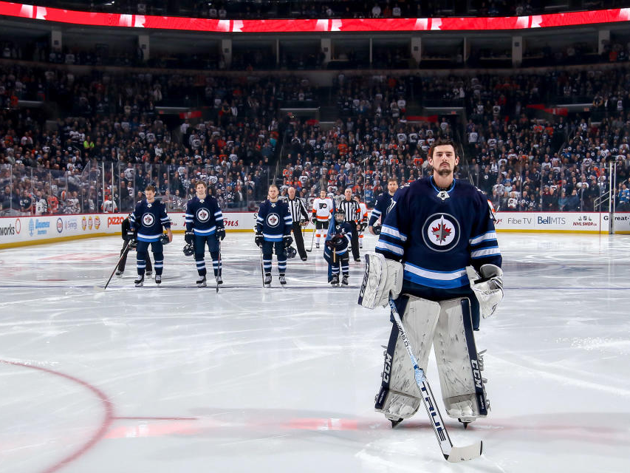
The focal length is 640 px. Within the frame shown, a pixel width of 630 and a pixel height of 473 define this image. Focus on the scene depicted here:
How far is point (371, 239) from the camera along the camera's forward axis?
62.7ft

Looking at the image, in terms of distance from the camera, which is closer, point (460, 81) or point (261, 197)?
point (261, 197)

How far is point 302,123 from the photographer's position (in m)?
30.4

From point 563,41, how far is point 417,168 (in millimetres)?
16545

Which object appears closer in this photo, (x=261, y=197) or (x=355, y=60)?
(x=261, y=197)

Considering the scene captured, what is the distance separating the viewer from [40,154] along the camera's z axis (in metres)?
24.8

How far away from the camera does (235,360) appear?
482 cm

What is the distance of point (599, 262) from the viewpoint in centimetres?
1254

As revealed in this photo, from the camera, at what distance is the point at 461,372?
330 cm

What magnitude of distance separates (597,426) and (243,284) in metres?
6.52

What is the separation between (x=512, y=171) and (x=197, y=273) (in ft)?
48.6

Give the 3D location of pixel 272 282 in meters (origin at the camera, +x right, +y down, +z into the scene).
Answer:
(-0.63, 0.69, 9.67)

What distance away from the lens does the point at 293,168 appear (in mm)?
22947

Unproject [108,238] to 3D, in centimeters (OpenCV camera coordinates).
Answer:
(-648, 6, 2010)

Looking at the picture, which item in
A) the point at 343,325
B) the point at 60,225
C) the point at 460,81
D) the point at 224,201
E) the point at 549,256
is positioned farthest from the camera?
the point at 460,81

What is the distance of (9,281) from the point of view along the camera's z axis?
9.48m

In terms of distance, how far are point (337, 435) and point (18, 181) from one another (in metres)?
15.0

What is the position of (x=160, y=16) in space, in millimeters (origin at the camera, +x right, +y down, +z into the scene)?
(-7287, -10370, 30298)

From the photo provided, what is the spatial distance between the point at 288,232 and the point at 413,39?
1017 inches

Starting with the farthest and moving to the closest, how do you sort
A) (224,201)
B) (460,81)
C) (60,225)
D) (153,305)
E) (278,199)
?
(460,81), (224,201), (60,225), (278,199), (153,305)

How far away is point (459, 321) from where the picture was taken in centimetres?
330

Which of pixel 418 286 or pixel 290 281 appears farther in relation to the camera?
pixel 290 281

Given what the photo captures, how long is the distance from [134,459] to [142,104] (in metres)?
28.8
